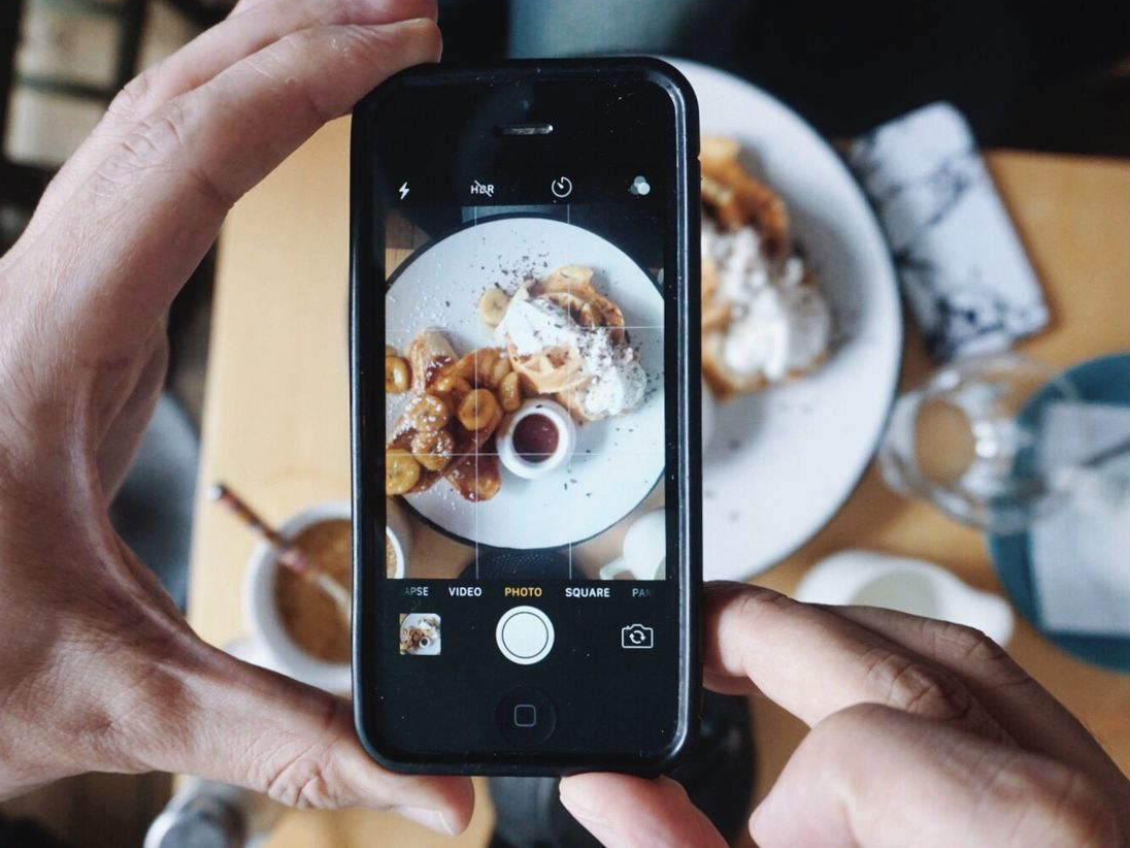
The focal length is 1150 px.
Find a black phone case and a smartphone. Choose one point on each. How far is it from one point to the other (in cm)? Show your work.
Black phone case: at (687, 400), depth ≈ 20.2 cm
Smartphone: at (525, 418), depth ≈ 21.0 cm
Difference in the image plane ≈ 2.9 cm
Depth difference = 21.0 − 20.2 = 0.8 cm
Straight-line distance = √(difference in the image plane² + depth difference²) = √(2.9² + 0.8²) = 3.0 cm
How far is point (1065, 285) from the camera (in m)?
0.30
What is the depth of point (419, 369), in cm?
20.8
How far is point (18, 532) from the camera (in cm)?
19.7
